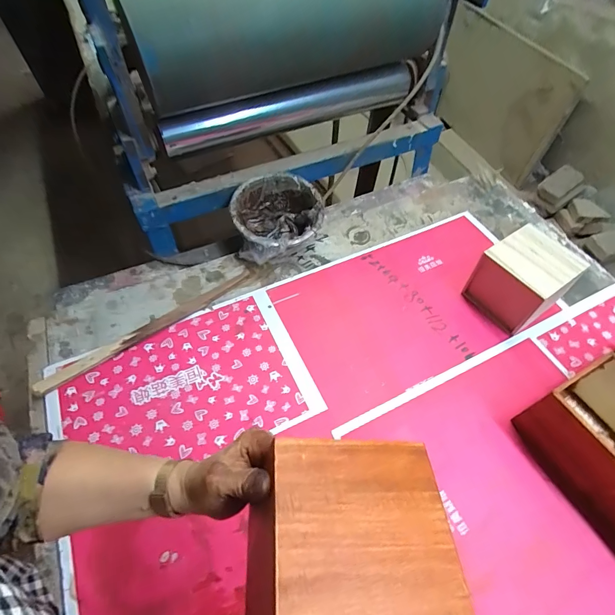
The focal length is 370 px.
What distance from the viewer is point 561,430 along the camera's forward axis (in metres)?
0.52

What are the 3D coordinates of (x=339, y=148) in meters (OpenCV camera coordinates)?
(0.078, -0.385, 0.907)

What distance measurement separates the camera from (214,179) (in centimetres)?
80.0

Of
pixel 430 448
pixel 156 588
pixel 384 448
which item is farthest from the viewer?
pixel 430 448

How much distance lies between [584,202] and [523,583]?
5.007 ft

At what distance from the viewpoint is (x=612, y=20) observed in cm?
129.2

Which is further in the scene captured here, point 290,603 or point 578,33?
point 578,33

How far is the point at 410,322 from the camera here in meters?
0.72

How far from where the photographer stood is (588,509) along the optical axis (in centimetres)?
53.4

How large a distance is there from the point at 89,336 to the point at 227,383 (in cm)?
27.8

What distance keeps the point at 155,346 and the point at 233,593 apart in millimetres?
401

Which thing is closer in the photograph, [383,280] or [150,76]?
[150,76]

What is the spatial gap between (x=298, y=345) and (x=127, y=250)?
1.15 meters

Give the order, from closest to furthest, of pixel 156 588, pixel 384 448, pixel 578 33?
pixel 384 448
pixel 156 588
pixel 578 33

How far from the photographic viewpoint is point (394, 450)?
0.30 meters

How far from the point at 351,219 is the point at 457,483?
0.58 m

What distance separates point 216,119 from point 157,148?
13.8 cm

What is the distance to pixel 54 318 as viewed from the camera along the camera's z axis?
703mm

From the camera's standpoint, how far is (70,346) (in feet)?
2.24

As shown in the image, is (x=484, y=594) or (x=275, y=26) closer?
(x=484, y=594)

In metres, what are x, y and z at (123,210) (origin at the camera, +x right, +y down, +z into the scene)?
(-0.688, -0.362, 1.397)

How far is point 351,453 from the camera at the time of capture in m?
0.29

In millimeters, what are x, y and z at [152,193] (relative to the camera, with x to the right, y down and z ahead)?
(-317, -234, 763)
